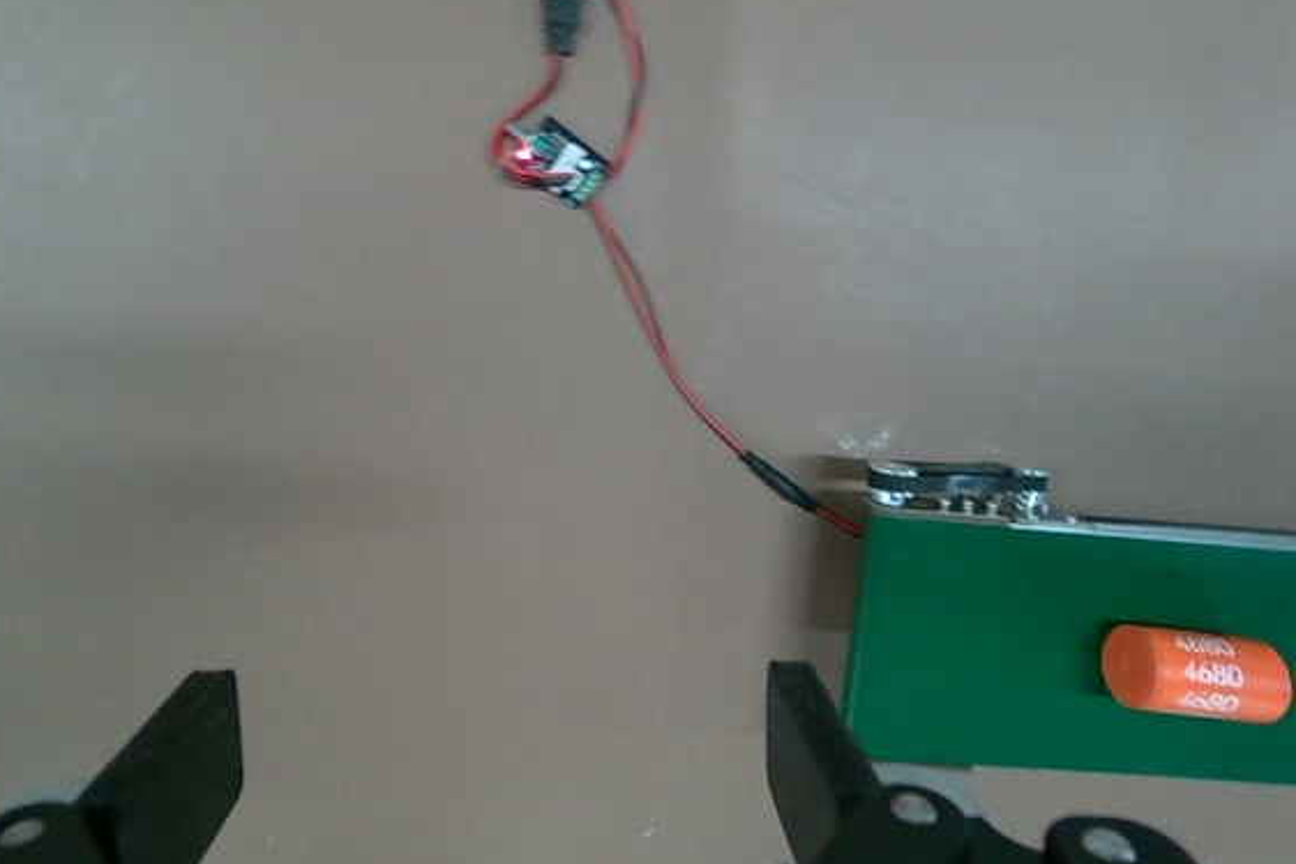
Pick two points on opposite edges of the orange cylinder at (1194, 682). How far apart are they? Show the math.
True size: about 4.6 cm
Opposite edges: (1191, 715), (1201, 633)
Size in pixels = sqrt((1201 - 1191)^2 + (715 - 633)^2) = 83 px
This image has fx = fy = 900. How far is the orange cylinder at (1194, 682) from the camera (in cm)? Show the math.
Depth = focal length * true size / size in pixels = 900 * 4.6 / 83 = 49.9 cm
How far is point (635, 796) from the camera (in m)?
0.599
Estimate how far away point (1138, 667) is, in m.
0.508
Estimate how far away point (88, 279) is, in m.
0.547
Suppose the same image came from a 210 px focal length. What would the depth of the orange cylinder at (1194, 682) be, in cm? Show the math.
Depth = focal length * true size / size in pixels = 210 * 4.6 / 83 = 11.6 cm
